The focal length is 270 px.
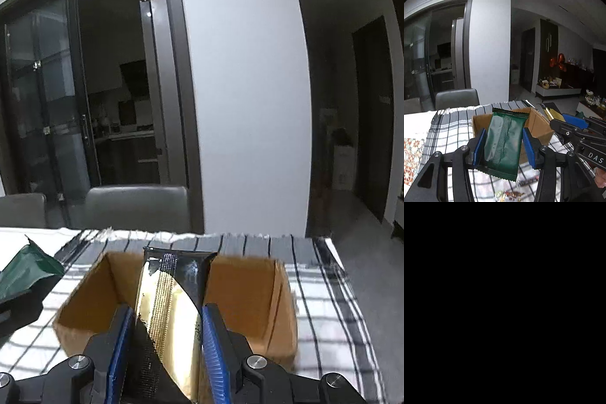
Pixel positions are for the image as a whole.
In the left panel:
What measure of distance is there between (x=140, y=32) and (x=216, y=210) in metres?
2.960

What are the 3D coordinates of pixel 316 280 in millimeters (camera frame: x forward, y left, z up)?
(500, -238, -151)

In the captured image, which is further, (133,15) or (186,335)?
(133,15)

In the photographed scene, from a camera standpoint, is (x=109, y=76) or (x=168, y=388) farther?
(x=109, y=76)

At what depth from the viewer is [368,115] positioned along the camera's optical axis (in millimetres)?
2601

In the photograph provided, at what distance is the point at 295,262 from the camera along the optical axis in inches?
22.37

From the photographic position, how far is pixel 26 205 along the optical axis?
861 mm

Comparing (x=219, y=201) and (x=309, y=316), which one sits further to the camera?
(x=219, y=201)

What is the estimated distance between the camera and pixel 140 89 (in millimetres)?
3466

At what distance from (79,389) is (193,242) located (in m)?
0.623

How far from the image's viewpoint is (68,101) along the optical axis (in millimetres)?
1531

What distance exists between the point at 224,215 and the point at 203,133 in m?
0.468

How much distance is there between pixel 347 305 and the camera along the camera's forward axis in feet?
1.380

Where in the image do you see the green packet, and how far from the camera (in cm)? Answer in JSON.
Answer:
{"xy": [19, 274], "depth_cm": 13.0}

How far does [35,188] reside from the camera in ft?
5.966

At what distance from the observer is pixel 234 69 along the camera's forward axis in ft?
4.036

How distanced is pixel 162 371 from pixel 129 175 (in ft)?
12.209

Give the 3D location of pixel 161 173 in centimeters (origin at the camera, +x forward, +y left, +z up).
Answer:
(177.8, 26.5, 19.3)
